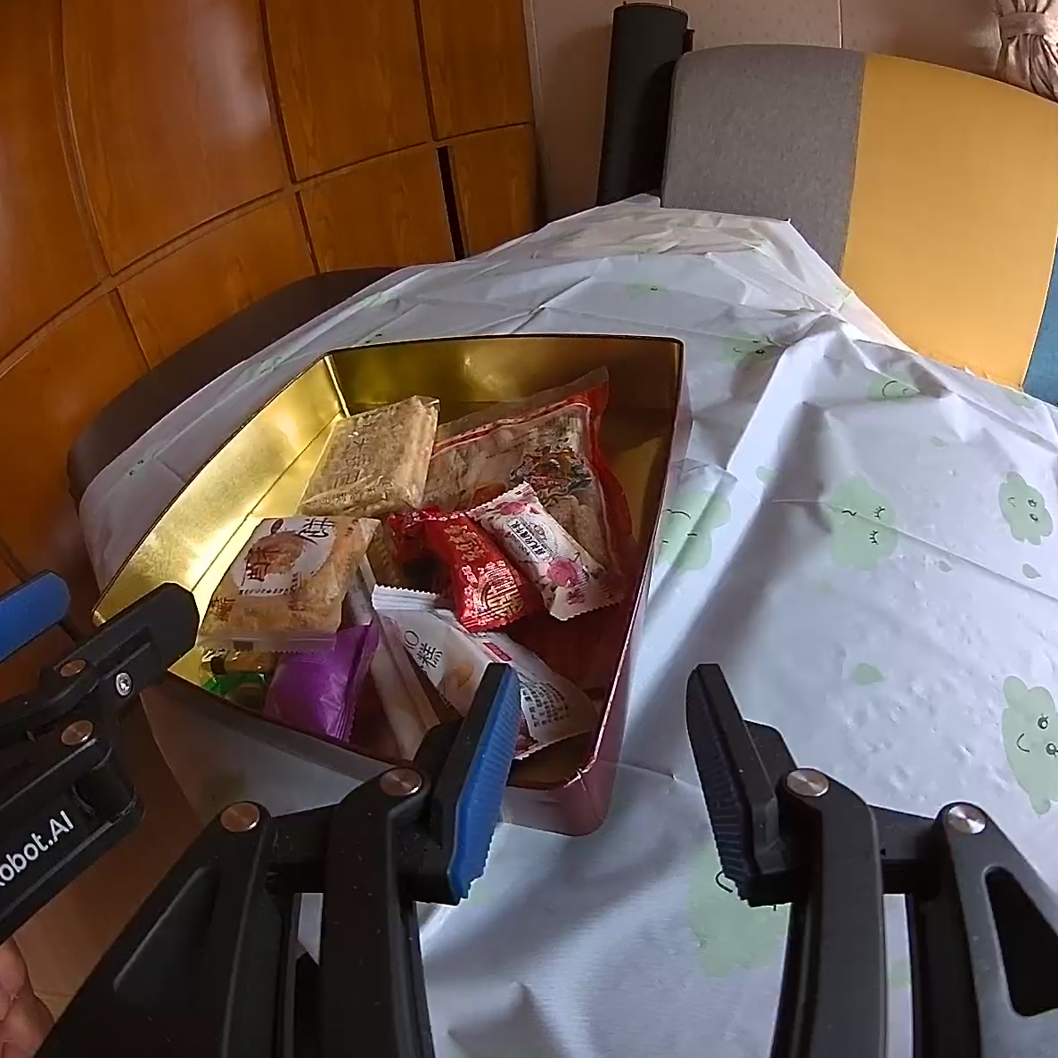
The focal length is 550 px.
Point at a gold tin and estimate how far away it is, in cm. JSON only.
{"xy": [472, 360], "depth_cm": 35.8}
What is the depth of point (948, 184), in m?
0.638
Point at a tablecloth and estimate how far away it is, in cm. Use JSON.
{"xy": [927, 587], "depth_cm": 23.8}
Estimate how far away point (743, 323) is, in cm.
44.3
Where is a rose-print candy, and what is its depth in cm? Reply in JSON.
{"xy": [548, 549], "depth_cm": 21.9}
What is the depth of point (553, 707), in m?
0.173
